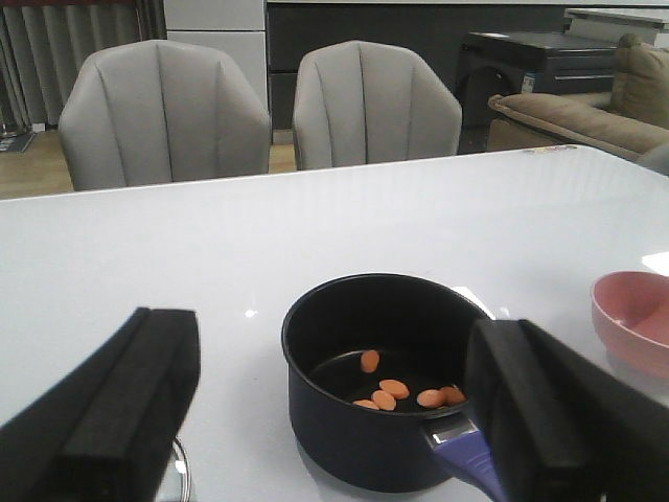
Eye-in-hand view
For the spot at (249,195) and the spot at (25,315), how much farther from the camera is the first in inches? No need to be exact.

12 in

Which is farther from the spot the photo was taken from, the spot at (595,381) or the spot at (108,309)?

The spot at (108,309)

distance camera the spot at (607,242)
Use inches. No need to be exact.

28 in

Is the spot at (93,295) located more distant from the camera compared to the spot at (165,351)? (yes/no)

Yes

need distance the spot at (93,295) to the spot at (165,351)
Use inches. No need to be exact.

22 in

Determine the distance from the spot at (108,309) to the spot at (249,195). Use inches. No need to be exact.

13 in

